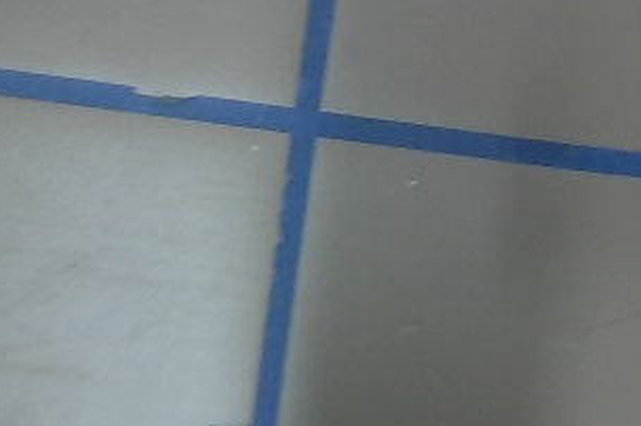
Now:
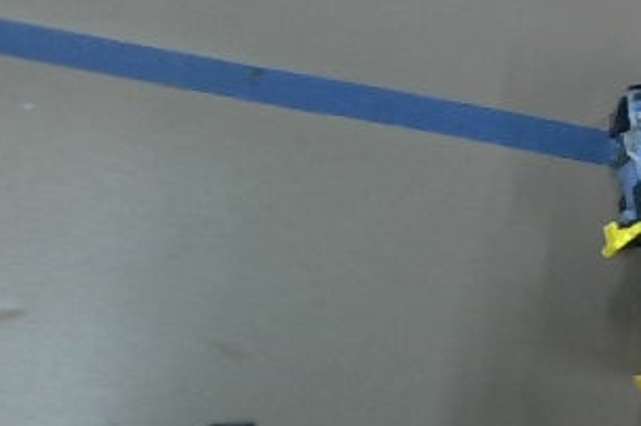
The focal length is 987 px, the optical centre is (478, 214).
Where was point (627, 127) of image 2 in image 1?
out of view
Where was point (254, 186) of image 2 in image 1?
[572, 230]
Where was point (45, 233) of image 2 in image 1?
[432, 271]
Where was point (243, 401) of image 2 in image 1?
[575, 375]
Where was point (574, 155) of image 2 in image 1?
out of view
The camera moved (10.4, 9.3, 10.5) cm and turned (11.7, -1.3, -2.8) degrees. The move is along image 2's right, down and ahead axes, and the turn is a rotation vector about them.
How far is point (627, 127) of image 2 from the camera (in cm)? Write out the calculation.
Match in image 1: out of view, so can't triangulate
Depth by eye ~ 25.0 cm
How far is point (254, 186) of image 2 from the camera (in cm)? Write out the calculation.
Match in image 1: (572, 230)
Lens distortion: small
Without the rotation = (572, 230) rotated by (-11.7, 1.3, 2.8) degrees = (591, 441)
Parallax in x = 591 - 254 = 337 px
Pixels from centre = 591 - 478 = 113 px
Depth = (focal length * move right - pixels from centre * move ahead) / parallax = (987 * 10.4 - 113 * 10.5) / 337 = (10264.8 - 1186.5) / 337 = 9078.3 / 337 = 26.9 cm
